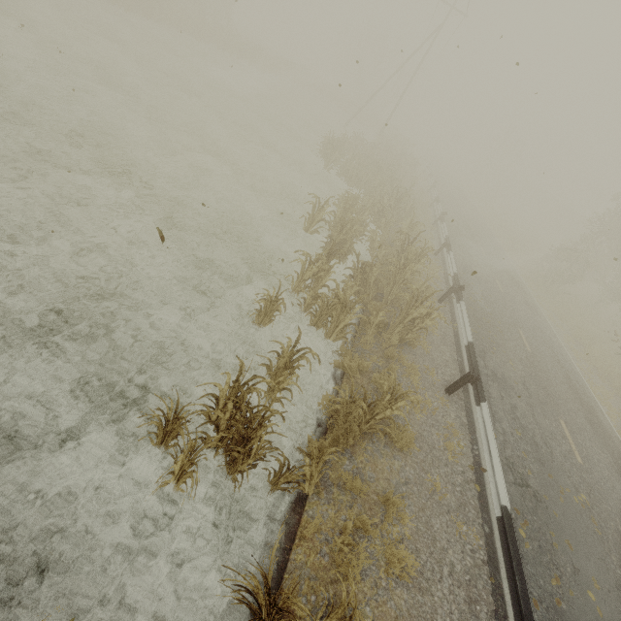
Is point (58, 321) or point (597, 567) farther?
point (597, 567)

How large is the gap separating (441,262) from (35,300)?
637 inches

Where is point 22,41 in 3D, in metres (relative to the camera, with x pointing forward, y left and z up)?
(12.09, 11.20, 10.48)

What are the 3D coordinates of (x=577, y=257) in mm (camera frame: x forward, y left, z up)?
(23125, -19909, 3938)

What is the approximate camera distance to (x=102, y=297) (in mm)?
6172

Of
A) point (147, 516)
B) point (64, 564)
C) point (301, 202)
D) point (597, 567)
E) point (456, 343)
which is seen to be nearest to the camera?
point (64, 564)

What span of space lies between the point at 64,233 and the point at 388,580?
8973mm

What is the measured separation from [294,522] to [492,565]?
3776 mm

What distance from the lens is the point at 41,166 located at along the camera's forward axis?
789 cm

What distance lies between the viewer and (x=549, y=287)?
23.3 meters

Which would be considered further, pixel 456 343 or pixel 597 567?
pixel 456 343

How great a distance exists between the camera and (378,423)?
21.9ft

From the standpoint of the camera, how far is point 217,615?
3854 millimetres

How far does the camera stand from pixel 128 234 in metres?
7.75

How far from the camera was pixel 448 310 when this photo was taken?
492 inches

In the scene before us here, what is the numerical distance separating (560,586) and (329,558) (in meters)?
4.74

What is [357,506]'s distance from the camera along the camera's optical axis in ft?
17.1

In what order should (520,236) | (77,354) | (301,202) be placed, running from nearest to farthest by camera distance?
(77,354) → (301,202) → (520,236)

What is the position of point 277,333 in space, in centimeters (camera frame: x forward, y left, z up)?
(786, 85, -58)

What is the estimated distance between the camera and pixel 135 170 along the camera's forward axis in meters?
9.87

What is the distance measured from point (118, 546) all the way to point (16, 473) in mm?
1563

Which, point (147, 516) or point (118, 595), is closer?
point (118, 595)
